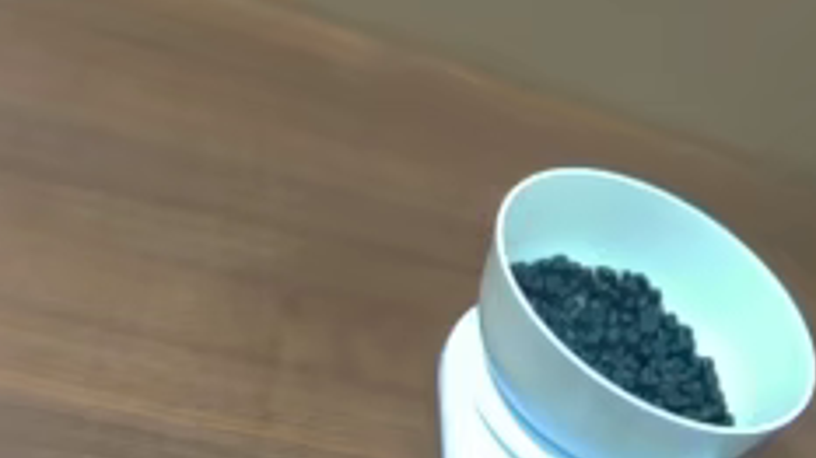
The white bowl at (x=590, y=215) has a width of 16 cm.
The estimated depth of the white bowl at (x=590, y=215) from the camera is 58 cm.
